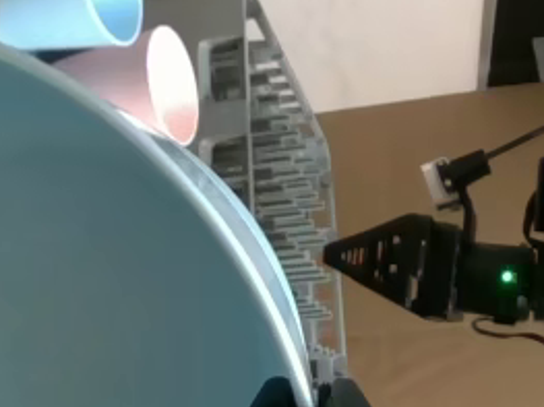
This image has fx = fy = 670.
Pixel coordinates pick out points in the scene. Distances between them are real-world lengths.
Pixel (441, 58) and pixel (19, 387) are 43.9 inches apart.
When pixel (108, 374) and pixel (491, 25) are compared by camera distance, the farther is pixel (491, 25).
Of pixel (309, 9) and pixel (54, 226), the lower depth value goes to pixel (54, 226).
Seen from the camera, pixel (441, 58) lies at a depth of 45.4 inches.
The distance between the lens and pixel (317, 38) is 41.9 inches.
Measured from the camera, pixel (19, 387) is 5.2 inches away.
